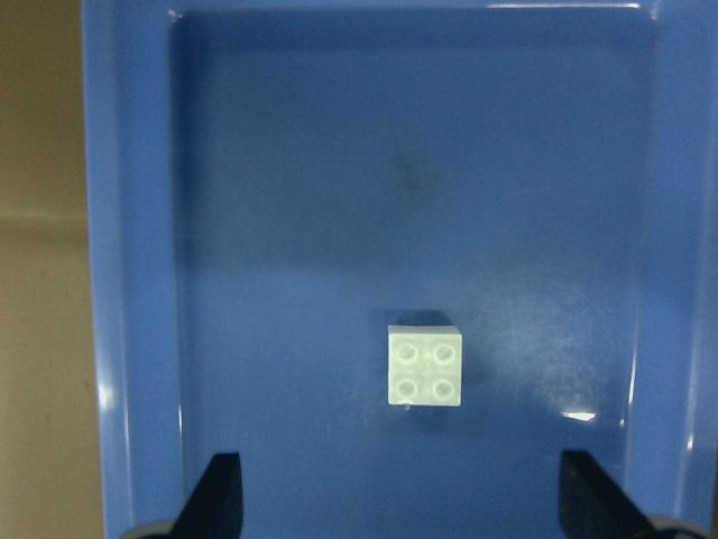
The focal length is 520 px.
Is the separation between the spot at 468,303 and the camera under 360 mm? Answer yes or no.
yes

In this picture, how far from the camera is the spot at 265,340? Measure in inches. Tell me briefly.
The distance between the lens and the spot at 265,340 is 10.4 in.

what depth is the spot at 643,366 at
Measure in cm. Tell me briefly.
The spot at 643,366 is at a depth of 24.7 cm.

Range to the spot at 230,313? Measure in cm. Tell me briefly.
The range from the camera to the spot at 230,313 is 26.3 cm.

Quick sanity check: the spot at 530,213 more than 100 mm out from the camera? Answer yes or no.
yes

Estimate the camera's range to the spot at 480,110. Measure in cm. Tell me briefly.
Along the camera's viewing axis, the spot at 480,110 is 24.6 cm out.

